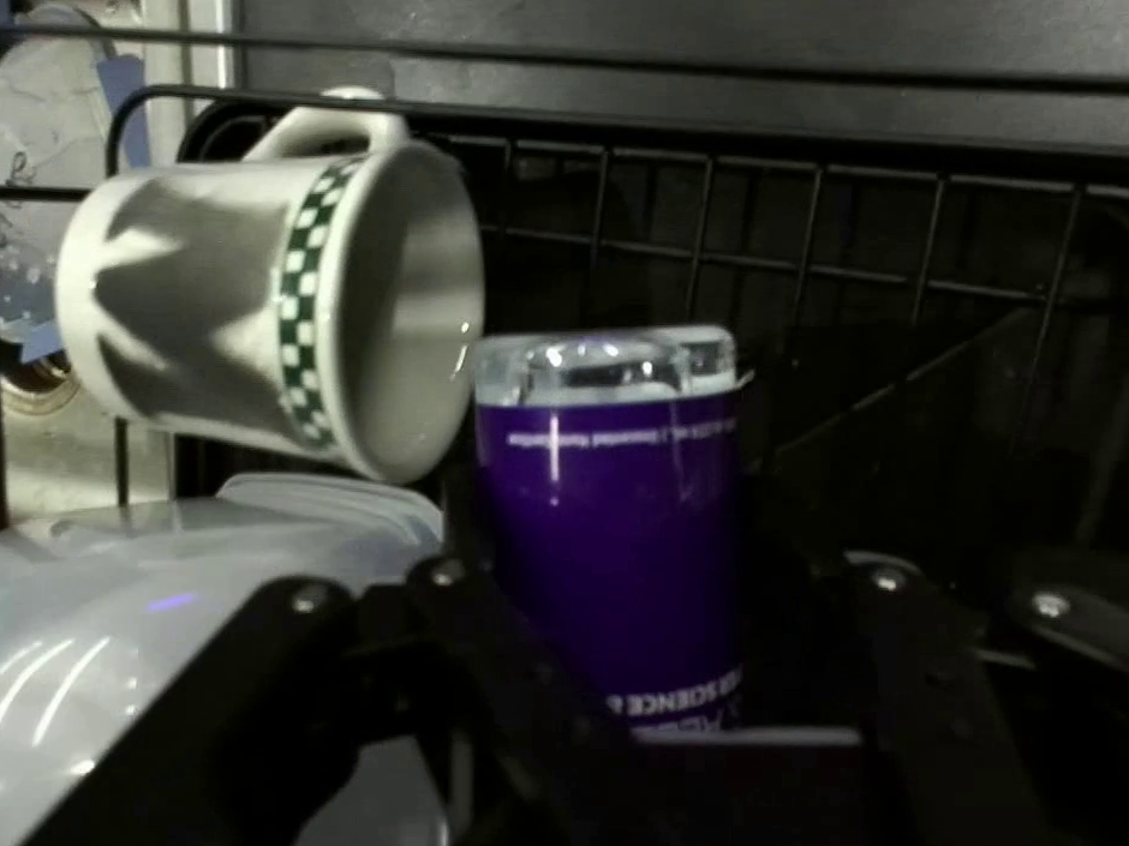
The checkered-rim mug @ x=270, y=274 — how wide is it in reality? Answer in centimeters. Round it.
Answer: A gripper closing on the checkered-rim mug @ x=270, y=274 needs an opening of about 11 cm.
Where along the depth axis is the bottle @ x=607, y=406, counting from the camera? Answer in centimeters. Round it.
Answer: The z-distance from the camera to the bottle @ x=607, y=406 is 14 cm.
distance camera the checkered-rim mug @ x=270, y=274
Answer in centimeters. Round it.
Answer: Looking through the camera, the checkered-rim mug @ x=270, y=274 is about 20 cm away.
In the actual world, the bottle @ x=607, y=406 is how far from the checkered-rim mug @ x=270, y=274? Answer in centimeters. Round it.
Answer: The estimated distance from the checkered-rim mug @ x=270, y=274 to the bottle @ x=607, y=406 is 9 cm.
